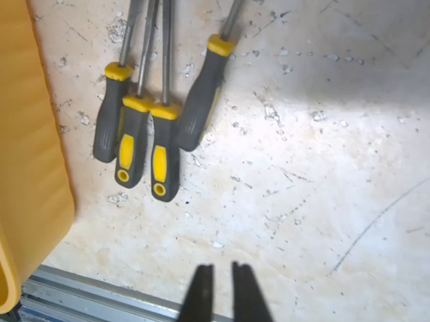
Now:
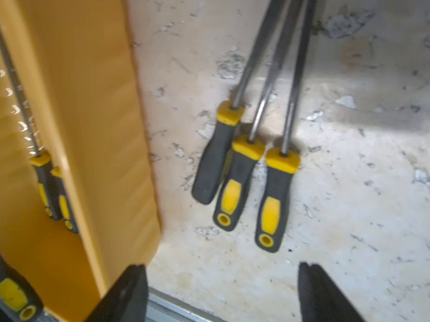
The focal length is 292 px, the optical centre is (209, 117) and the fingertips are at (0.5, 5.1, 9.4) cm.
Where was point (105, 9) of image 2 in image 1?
out of view
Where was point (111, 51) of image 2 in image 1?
[6, 18]
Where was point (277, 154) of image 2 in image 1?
[160, 104]
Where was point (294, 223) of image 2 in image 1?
[186, 174]
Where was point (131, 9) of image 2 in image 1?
out of view
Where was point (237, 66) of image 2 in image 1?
[123, 29]
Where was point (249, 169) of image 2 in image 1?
[140, 123]
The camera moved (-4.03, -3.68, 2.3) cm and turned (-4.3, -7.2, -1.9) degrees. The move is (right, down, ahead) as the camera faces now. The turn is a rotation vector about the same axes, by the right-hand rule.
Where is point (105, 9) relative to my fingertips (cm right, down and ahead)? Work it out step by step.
Same point in image 1: out of view, so can't triangulate
Depth by eye ~ 14.2 cm
Right of the camera ~ -5.1 cm
Down from the camera ~ -4.9 cm
From the fingertips = (right, down, depth) - fingertips = (-5.1, -4.9, 14.2) - (0.5, 5.1, 9.4) = (-5.6, -10.0, 4.8) cm
Between the fingers? no
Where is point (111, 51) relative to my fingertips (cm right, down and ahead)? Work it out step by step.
Same point in image 1: (6, 18)
Lens distortion: small
Without the rotation = (6, 18) rotated by (4.3, 7.2, 1.9) degrees = (55, -5)
Shift in x = 55 - 111 = -56 px
Pixels from centre = 55 - 209 = -154 px
Depth = (focal length * move right - pixels from centre * move ahead) / shift = (292 * (-4.03) - (-154) * 2.3) / (-56) = (-1176.76 - (-354.2)) / (-56) = -822.56 / (-56) = 14.7 cm
Right of the camera ~ -5.0 cm
Down from the camera ~ -3.1 cm
From the fingertips = (right, down, depth) - fingertips = (-5.0, -3.1, 14.7) - (0.5, 5.1, 9.4) = (-5.5, -8.2, 5.3) cm
Between the fingers? no
